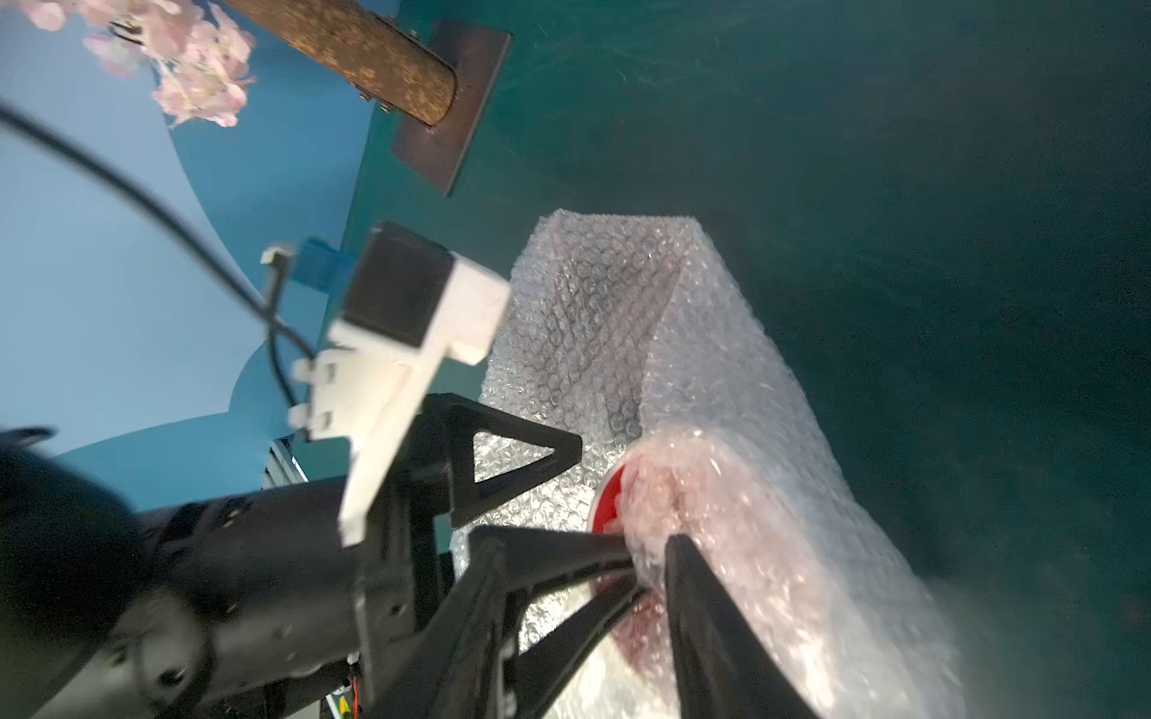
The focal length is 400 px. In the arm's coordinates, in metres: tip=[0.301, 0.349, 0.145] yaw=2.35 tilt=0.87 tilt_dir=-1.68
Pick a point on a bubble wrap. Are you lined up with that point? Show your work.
Bubble wrap: at (633, 350)
Going straight down, the gripper lands at: (654, 542)
Error right in the picture: about -0.055 m
Error up in the picture: about 0.077 m
Picture right, in the arm's axes = (cos(yaw), sin(yaw)) = (cos(2.35), sin(2.35)) = (-0.703, 0.711)
Picture up, in the arm's axes = (-sin(yaw), cos(yaw)) = (-0.711, -0.703)
Move = error right * picture right + error up * picture up = -0.055 * (-0.703, 0.711) + 0.077 * (-0.711, -0.703) = (-0.016, -0.093) m
Goal = tip + move = (0.301, 0.349) + (-0.016, -0.093) = (0.285, 0.256) m
Length of the move = sqrt((-0.016)^2 + (-0.093)^2) = 0.094 m
Lined up (within 0.02 m)? 0.094 >= 0.02, so no
